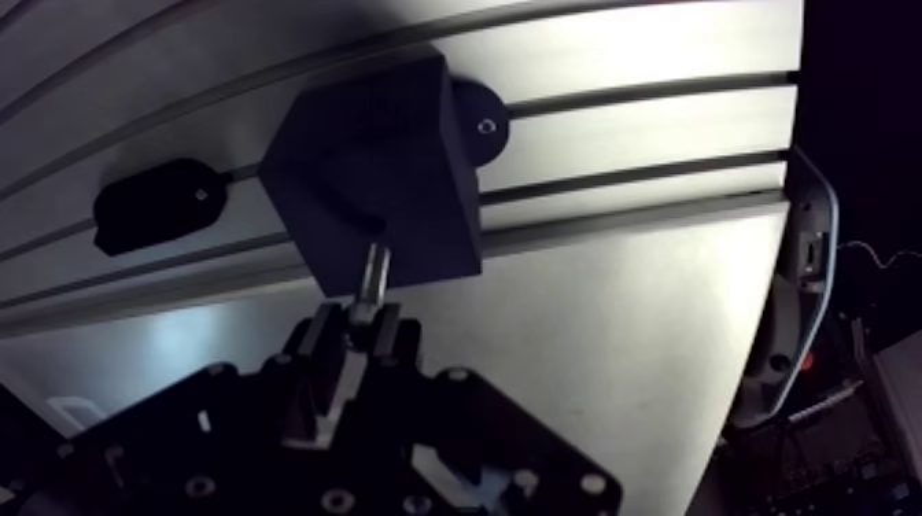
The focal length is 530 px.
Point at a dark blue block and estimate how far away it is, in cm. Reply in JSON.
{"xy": [367, 170], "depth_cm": 19.2}
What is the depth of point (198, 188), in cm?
26.9
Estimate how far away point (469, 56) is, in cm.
22.8
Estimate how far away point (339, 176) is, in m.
0.195
